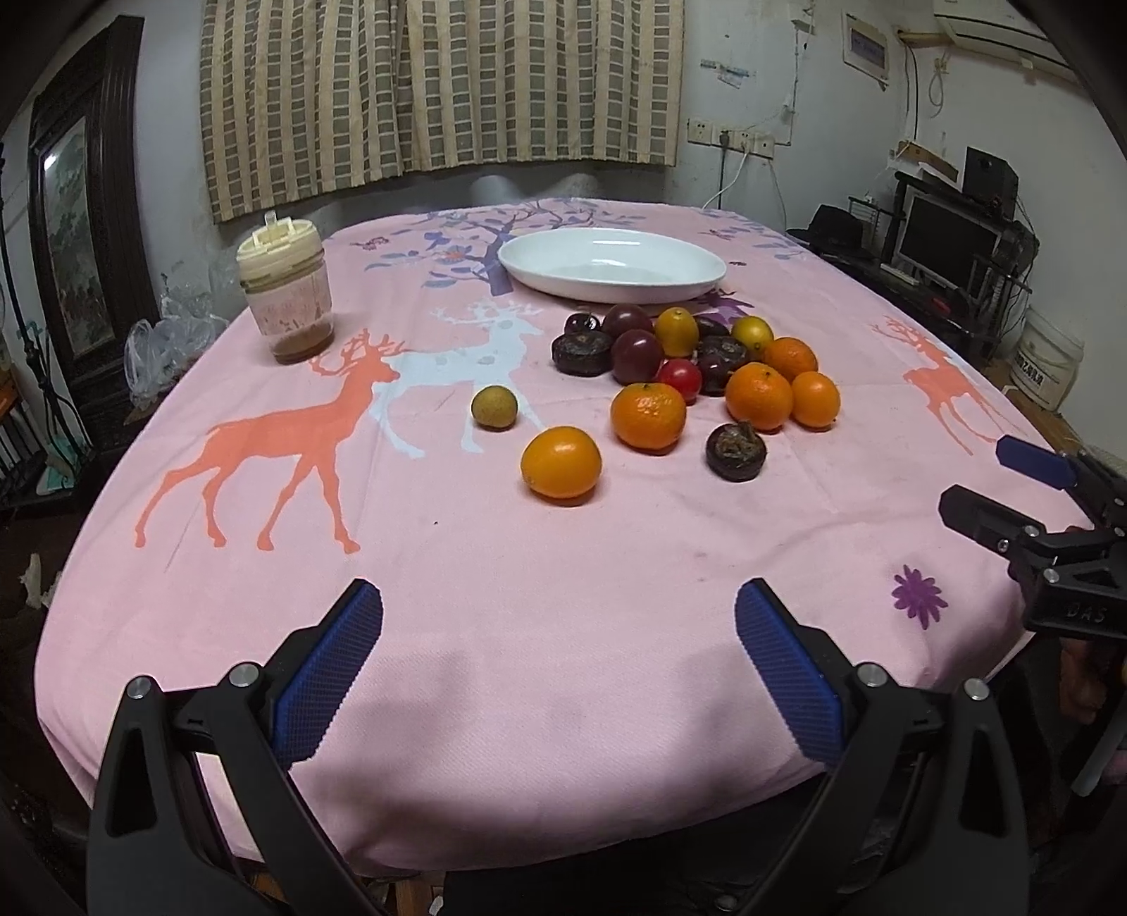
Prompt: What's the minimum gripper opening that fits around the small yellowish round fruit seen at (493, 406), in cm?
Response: 2.9 centimetres

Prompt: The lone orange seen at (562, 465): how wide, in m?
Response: 0.039 metres

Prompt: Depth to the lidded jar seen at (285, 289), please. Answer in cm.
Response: 28.9 centimetres

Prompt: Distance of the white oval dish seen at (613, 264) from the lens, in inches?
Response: 19.5 inches

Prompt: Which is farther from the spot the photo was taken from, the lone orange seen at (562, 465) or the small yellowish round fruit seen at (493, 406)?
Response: the small yellowish round fruit

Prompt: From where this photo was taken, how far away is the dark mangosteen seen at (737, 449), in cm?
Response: 22.1 centimetres

